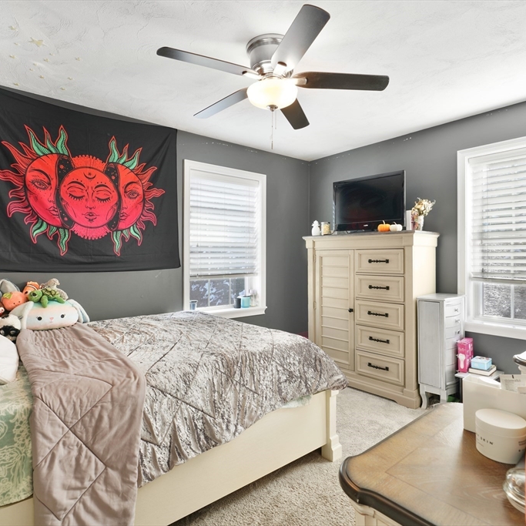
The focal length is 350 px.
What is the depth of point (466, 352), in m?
2.816
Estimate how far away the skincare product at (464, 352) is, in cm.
284.5
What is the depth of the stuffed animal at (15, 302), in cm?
220.0
